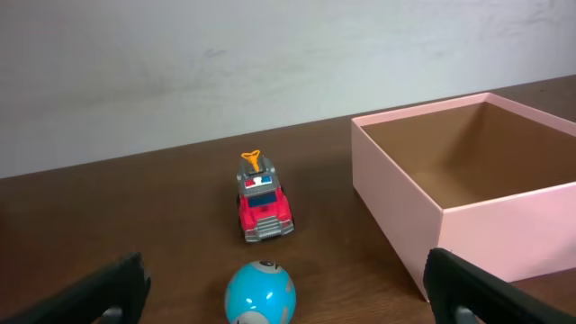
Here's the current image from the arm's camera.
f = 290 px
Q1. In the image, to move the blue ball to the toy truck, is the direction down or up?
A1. Up.

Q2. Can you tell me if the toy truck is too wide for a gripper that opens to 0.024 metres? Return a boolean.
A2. True

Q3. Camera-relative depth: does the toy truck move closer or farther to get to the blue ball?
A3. Closer.

